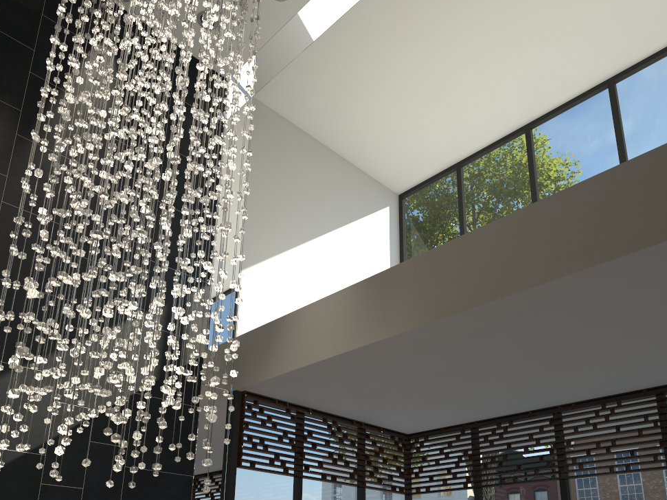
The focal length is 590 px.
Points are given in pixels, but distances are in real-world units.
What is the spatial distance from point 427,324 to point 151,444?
2.25 metres

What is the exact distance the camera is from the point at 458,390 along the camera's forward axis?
4795 mm

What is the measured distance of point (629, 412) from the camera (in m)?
4.68

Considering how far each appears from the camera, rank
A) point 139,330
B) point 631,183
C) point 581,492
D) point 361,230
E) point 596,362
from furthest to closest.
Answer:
point 361,230 > point 581,492 > point 596,362 > point 139,330 > point 631,183

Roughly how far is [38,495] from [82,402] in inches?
42.5

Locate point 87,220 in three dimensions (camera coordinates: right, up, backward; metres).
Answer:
(-1.41, 0.16, -3.50)

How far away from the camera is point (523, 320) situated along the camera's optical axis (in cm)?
357

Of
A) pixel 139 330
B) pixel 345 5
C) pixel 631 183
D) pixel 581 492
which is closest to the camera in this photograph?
pixel 631 183

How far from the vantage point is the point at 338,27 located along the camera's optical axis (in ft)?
19.1

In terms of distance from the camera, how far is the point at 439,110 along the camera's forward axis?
262 inches

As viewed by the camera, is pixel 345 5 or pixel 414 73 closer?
pixel 345 5

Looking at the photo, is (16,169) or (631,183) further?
(16,169)

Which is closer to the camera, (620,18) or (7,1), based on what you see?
(7,1)

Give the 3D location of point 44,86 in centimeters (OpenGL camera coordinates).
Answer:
(-166, 91, -370)

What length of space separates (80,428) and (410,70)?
4.58 meters

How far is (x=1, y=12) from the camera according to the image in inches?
190

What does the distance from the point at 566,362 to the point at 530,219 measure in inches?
54.0

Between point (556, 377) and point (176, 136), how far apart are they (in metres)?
3.18

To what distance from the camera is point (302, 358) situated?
4.39m

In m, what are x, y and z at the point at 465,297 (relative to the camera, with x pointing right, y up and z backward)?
(0.77, -0.28, -3.51)

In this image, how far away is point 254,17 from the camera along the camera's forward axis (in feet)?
14.2

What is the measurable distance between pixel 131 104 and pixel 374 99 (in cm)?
243

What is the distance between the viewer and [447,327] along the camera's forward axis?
3.68 metres
